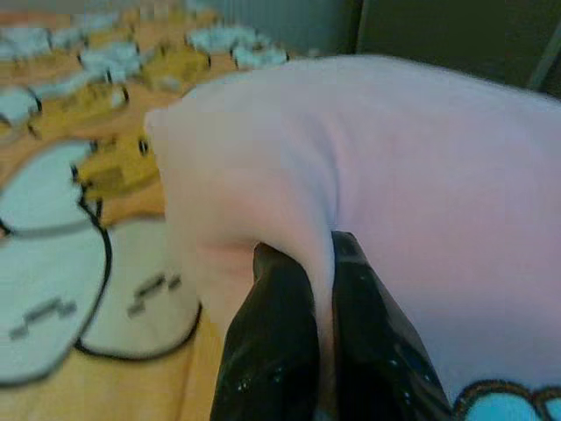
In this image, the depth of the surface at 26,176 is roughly thirty-eight centimetres.
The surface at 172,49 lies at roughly sixty-seven centimetres from the camera.
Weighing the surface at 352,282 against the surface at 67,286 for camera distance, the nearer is the surface at 352,282.
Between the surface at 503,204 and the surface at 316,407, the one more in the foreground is the surface at 316,407.
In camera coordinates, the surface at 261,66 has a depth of sixty-one centimetres.
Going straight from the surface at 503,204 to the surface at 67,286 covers thirty centimetres.
